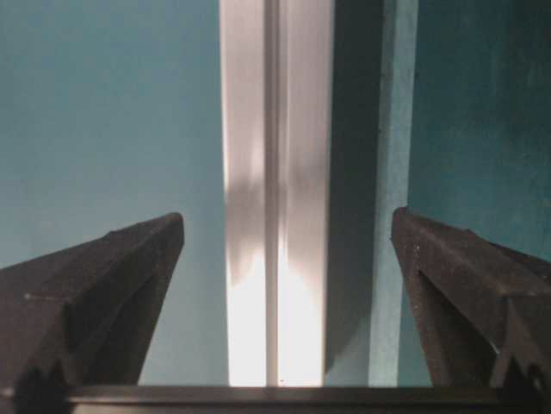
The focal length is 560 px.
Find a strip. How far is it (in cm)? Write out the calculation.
Pixel: (392, 198)
Opposite edges: (376, 192), (407, 193)
Size in the image = sqrt((407 - 376)**2 + (193 - 192)**2) = 31 px
Real size ~ 1.1 cm
Distance = focal length * real size / size in the image = 560 * 1.1 / 31 = 19.9 cm
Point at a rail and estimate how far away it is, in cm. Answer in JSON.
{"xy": [275, 198], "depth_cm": 15.2}
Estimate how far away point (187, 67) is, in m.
0.197
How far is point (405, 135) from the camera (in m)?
0.194
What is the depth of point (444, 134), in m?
0.193
